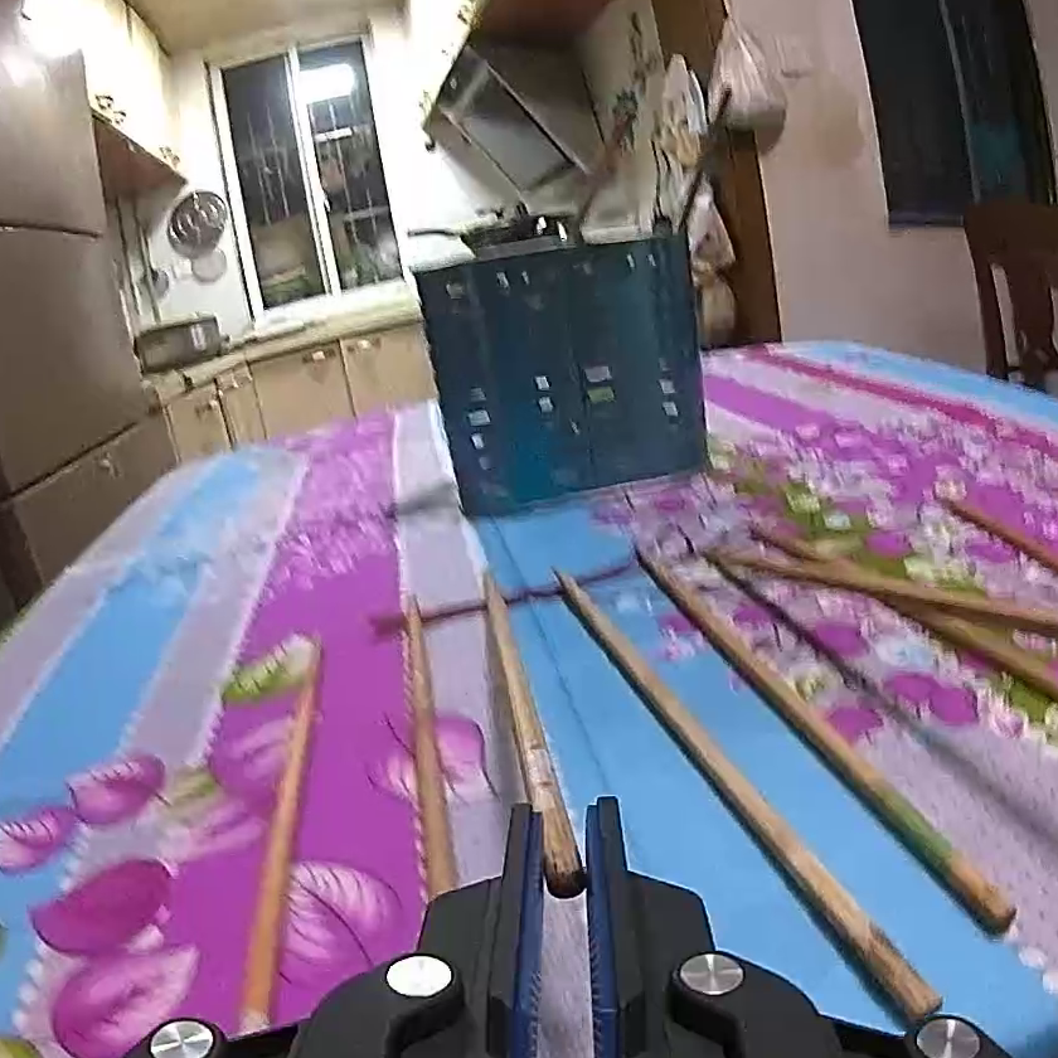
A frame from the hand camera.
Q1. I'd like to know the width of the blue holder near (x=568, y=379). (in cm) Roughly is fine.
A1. 15

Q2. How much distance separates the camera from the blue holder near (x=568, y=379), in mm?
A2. 395

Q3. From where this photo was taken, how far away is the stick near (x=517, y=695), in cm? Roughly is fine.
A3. 25

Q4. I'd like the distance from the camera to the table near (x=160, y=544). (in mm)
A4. 503

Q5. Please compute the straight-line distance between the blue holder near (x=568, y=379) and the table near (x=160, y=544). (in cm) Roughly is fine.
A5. 32

